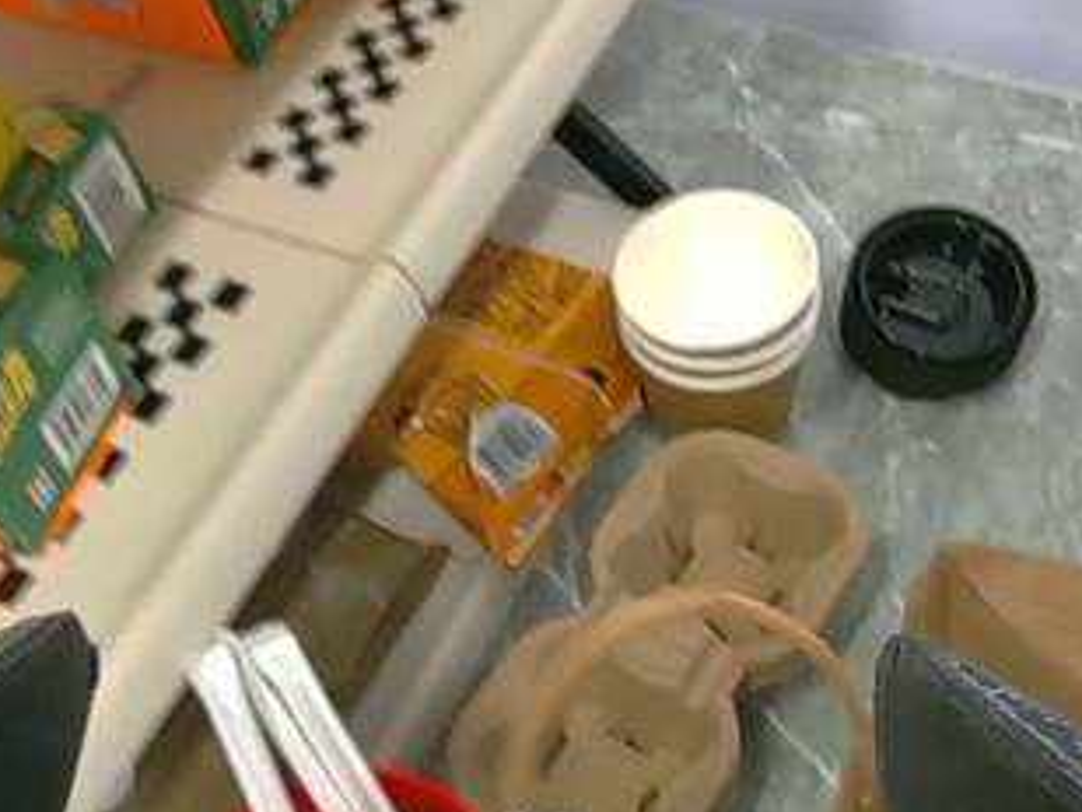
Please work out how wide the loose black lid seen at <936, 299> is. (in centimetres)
I'd estimate 8.9 cm.
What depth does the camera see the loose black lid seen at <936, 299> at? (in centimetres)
It's about 67.4 cm away.
